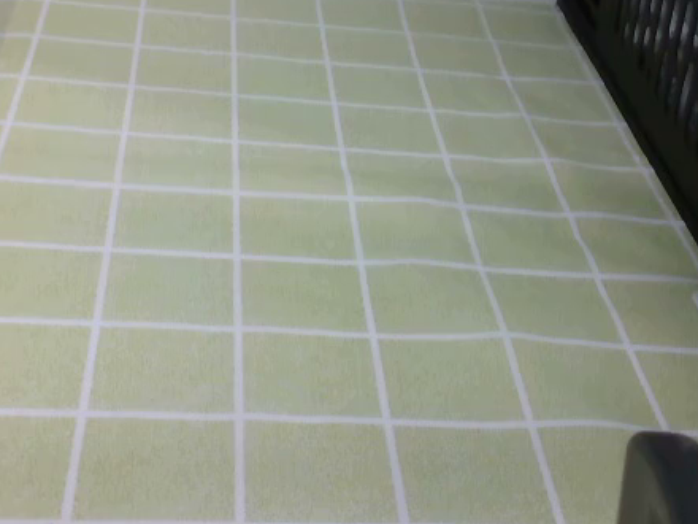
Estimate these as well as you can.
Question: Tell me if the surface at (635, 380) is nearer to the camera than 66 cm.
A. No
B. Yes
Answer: B.

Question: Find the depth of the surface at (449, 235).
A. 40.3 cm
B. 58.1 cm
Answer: A.

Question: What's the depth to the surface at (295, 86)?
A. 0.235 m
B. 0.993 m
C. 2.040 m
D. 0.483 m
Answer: D.

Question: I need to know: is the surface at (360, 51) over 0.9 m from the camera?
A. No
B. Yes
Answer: A.

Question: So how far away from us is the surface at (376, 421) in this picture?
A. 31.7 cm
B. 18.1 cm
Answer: A.

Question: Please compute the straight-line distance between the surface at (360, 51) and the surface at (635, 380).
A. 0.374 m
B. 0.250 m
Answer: B.

